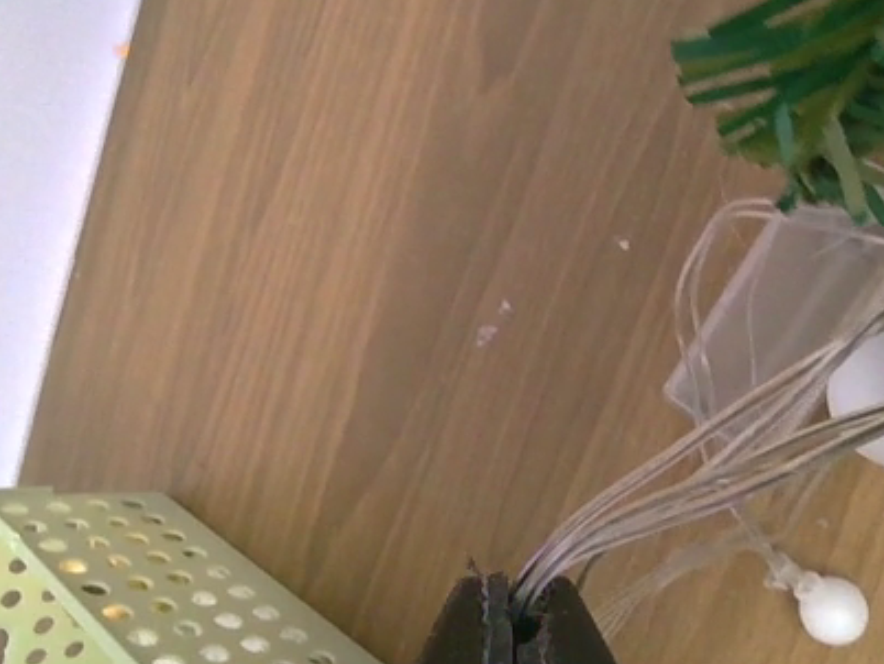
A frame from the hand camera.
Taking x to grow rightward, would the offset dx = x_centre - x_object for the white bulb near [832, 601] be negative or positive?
negative
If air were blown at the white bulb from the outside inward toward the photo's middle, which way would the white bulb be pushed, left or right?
left
